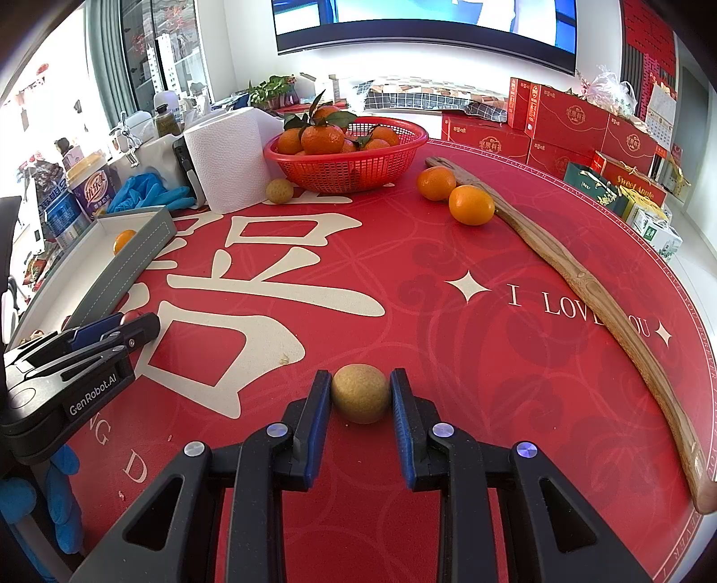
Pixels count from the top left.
Could you figure out which of the spot at (174, 201) and the long wooden stick at (583, 287) is farther away?
the spot at (174, 201)
closer to camera: the tan longan at (360, 393) or the spot at (148, 391)?
the tan longan at (360, 393)
How far from the tan longan at (360, 393) is the long wooden stick at (583, 287)?
6.7 inches
How far does the spot at (469, 204) lie from the point of view of this shot?
7.5 inches
How far away from the viewer does the spot at (295, 110) sit?
53.6 inches
The spot at (469, 204) is how far from the spot at (161, 316)?
9.8 inches
Tell me which of the spot at (161, 316) and the spot at (329, 378) sits nearer to the lens.
the spot at (329, 378)
Is the spot at (413, 379) more than 11 inches from where the picture was taken?
no
